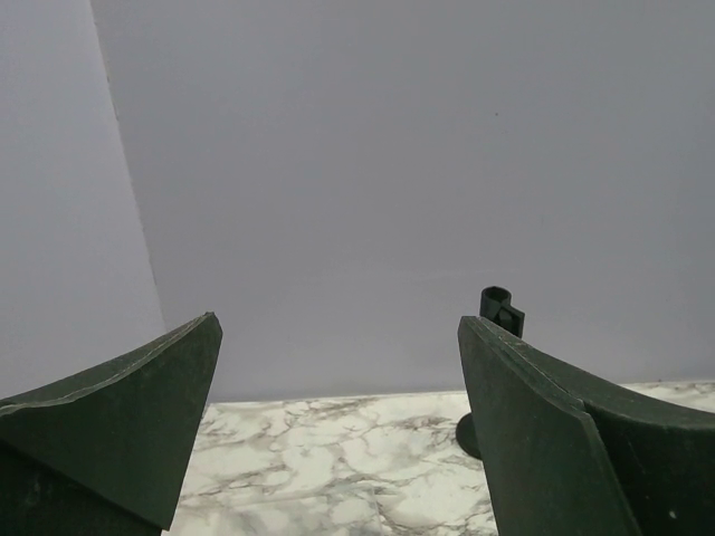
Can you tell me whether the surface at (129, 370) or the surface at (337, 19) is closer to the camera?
The surface at (129, 370)
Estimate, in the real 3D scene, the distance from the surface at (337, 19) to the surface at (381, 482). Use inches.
26.1 inches
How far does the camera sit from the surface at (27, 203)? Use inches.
17.9 inches
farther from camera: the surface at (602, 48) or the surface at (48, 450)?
The surface at (602, 48)
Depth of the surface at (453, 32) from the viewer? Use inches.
24.5 inches
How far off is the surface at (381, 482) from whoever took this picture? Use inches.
24.7 inches
